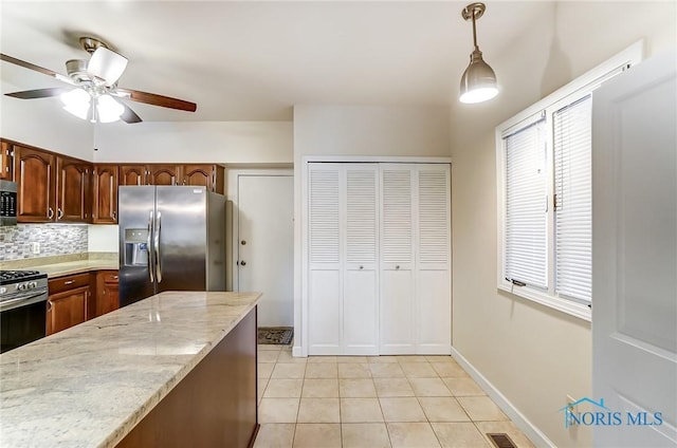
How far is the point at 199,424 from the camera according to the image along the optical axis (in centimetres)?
115

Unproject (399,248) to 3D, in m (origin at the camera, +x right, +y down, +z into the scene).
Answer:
(0.66, 0.27, 3.22)

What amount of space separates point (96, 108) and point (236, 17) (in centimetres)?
120

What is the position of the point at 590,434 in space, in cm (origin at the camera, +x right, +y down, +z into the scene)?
(125, 104, 148)

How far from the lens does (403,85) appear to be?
277 centimetres

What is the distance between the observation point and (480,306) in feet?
8.46

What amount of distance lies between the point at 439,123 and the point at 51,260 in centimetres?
465

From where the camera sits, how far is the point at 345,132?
3.27m

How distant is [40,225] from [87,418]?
3.90 meters

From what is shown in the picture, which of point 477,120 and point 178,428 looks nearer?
point 178,428

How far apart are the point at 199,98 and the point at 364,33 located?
1927 mm

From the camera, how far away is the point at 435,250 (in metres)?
3.23

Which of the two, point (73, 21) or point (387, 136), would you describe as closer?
point (73, 21)

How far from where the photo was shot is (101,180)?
12.1 ft

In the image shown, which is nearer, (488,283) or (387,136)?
(488,283)

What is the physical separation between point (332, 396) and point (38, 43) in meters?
3.40

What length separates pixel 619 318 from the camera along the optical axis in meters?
1.04

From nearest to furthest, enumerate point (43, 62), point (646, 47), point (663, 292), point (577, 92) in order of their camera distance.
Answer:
point (663, 292), point (646, 47), point (577, 92), point (43, 62)

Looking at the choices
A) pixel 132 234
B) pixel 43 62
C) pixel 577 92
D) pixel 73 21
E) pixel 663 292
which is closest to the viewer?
pixel 663 292

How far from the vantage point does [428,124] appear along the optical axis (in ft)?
10.8

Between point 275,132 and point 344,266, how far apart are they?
6.32 ft

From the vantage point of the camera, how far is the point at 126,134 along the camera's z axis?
376 cm

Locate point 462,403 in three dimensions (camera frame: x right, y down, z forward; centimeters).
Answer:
(98, 141, 235)
